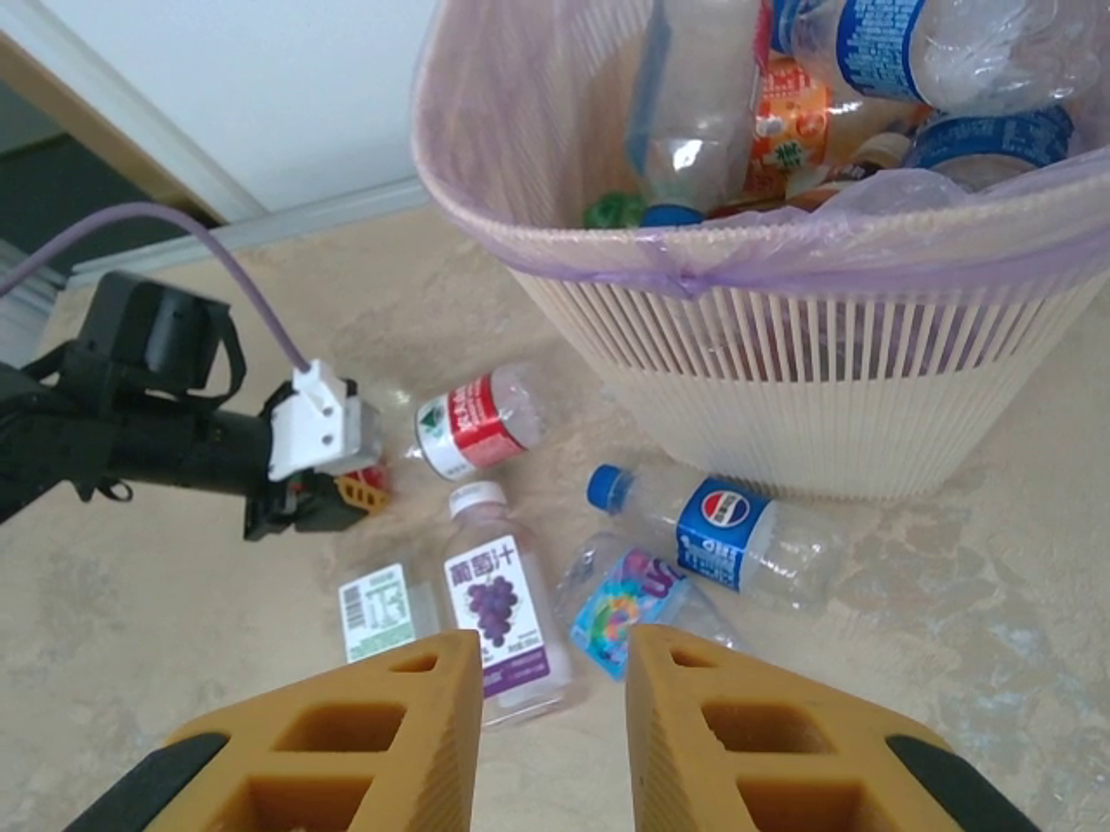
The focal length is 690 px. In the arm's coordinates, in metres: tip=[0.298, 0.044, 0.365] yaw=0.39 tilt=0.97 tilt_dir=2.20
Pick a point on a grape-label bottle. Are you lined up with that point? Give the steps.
Grape-label bottle: at (502, 598)
Where the gripper would land if lowered straight down: (762, 731)
Gap right in the image ≈ -0.147 m
Gap up in the image ≈ 0.078 m
Image right, in the arm's axes = (cos(yaw), sin(yaw)) = (cos(0.39), sin(0.39)) = (0.925, 0.380)
Image up, in the arm's axes = (-sin(yaw), cos(yaw)) = (-0.380, 0.925)
Move = gap right × image right + gap up × image up = -0.147 × (0.925, 0.380) + 0.078 × (-0.380, 0.925) = (-0.166, 0.016) m
Goal = tip + move = (0.298, 0.044) + (-0.166, 0.016) = (0.132, 0.060) m
Distance to move = √((-0.166)² + 0.016²) = 0.167 m
Lined up (within 0.02 m)? 0.167 ≥ 0.02, so no
